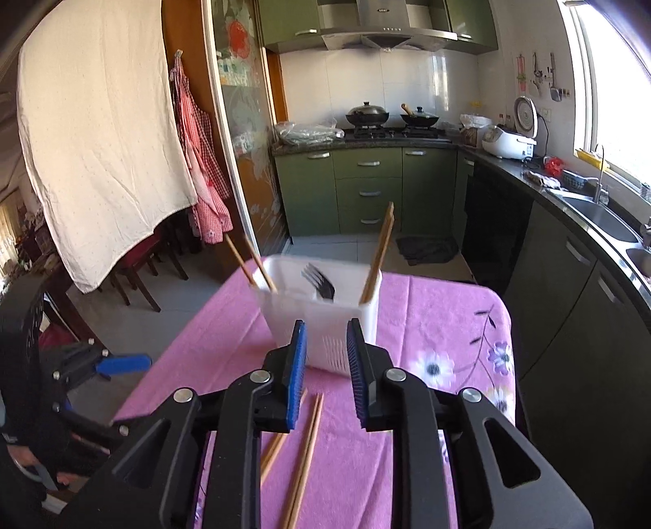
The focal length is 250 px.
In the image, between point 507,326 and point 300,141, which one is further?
point 300,141

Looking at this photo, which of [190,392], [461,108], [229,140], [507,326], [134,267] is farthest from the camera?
[461,108]

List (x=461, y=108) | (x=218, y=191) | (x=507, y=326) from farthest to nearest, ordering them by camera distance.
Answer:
(x=461, y=108), (x=218, y=191), (x=507, y=326)

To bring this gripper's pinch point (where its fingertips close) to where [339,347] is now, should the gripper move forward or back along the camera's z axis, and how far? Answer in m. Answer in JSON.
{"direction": "forward", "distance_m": 0.161}

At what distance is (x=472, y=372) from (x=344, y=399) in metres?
0.20

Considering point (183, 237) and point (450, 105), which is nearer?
point (450, 105)

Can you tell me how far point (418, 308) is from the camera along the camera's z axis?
42.4 centimetres

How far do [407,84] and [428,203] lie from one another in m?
1.06

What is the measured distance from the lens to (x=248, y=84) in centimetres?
119.6

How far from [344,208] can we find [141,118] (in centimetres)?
146.4

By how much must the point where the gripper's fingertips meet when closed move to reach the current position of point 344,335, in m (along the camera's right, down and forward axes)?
(0.022, 0.037, 0.140)

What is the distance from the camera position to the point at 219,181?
1.16 metres

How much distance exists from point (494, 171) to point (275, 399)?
133.8 cm

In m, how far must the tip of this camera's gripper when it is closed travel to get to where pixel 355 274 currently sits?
0.16

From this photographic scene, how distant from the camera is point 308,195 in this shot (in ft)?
5.83

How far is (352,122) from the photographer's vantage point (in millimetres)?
1618

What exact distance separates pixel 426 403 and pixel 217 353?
40.8cm

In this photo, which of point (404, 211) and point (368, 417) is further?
point (404, 211)

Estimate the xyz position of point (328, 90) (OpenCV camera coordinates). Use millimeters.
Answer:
(39, -1478, 1710)

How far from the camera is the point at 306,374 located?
0.35m

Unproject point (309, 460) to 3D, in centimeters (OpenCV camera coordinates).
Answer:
(-1.7, 23.3, 23.9)

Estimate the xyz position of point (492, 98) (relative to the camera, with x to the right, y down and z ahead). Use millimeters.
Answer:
(1358, -1360, 1308)

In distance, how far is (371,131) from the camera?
65.38 inches

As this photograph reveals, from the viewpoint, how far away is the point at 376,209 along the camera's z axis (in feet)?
5.83

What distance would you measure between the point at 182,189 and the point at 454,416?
1352mm

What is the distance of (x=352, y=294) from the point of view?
0.977 ft

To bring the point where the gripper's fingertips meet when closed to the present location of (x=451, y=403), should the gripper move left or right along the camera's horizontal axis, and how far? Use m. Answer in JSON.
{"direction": "right", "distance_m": 0.041}
